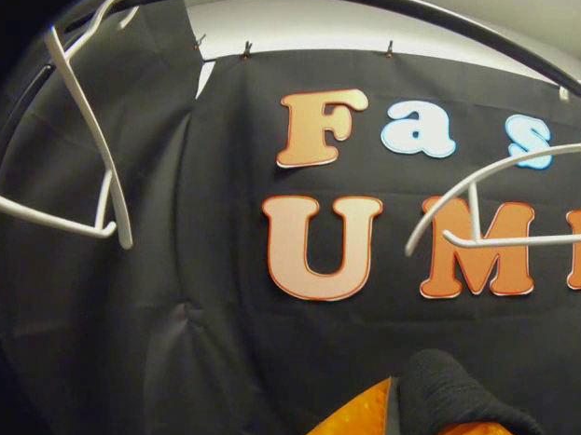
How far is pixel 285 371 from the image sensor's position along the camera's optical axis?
774 mm

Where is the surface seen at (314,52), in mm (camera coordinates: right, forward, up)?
(25, 1030, 739)

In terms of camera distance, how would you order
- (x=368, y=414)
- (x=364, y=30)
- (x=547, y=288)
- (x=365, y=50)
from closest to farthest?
1. (x=368, y=414)
2. (x=547, y=288)
3. (x=365, y=50)
4. (x=364, y=30)

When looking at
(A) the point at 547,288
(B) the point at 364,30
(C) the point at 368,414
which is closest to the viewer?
(C) the point at 368,414

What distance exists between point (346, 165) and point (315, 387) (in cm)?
74.5

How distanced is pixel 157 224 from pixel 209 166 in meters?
0.28

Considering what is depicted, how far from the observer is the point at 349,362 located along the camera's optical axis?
0.72 m

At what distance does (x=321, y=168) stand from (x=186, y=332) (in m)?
0.68

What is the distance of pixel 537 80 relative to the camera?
2.623 ft

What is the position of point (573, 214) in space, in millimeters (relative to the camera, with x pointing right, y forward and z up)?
(846, 609, 31)

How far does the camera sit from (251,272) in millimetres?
869

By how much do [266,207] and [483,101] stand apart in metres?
0.85

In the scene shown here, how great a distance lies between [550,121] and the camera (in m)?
0.73

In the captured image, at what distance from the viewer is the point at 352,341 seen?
2.406ft

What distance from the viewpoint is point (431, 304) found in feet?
2.29

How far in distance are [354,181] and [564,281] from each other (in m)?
0.74

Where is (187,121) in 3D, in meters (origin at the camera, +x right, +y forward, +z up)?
(-0.402, 0.993, 0.382)

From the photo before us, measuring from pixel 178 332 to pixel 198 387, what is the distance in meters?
0.19

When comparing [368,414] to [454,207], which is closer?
[368,414]

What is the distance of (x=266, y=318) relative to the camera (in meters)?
0.83

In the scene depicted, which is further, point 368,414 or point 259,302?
point 259,302

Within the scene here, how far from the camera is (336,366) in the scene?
2.400 ft

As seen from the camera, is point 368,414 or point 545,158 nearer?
point 368,414
